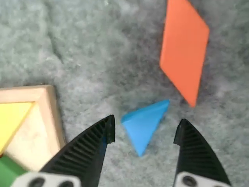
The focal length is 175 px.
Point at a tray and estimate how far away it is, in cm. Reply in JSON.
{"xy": [52, 111], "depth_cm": 13.2}
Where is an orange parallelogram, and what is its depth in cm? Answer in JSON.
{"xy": [183, 49], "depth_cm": 10.6}
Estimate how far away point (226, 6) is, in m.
0.103
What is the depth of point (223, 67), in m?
0.112
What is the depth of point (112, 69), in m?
0.124
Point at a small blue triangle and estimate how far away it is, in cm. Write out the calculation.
Position in the image: (145, 125)
Endpoints: (128, 113), (156, 129)
Size in the image = sqrt((156 - 128)^2 + (129 - 113)^2) = 32 px
True size: about 2.3 cm
Distance from the camera = focal length * true size / size in the image = 175 * 2.3 / 32 = 12.6 cm
